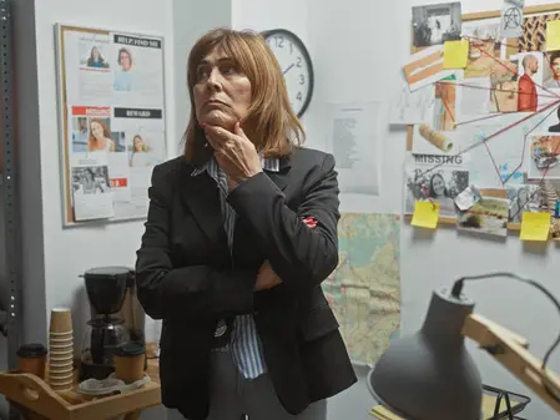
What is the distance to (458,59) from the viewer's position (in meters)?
2.35

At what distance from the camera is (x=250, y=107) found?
1517 millimetres

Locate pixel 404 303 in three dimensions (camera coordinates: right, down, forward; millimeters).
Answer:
(475, 356, 2540)

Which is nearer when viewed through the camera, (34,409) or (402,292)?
(34,409)

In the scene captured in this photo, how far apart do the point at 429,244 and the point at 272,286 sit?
3.95ft

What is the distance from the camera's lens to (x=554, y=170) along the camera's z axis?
2172 mm

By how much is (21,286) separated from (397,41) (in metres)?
1.61

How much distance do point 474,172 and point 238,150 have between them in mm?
1218

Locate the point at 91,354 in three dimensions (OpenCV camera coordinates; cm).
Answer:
(-59, 45, 205)

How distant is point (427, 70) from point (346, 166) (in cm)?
50

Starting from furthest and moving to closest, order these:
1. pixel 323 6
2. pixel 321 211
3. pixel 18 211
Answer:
pixel 323 6, pixel 18 211, pixel 321 211

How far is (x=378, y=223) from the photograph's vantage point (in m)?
2.59

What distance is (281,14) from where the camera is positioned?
2602mm

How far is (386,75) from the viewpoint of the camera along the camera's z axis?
99.9 inches

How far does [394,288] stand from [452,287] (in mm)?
1885

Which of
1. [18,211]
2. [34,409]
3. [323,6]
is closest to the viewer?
[34,409]

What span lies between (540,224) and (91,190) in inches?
59.0

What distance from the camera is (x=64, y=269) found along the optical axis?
2.18 metres

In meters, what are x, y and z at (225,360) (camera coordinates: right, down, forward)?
(-0.12, 0.32, 1.40)

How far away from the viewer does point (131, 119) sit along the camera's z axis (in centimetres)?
234

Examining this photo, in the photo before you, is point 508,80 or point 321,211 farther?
point 508,80

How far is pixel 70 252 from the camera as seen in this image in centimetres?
220
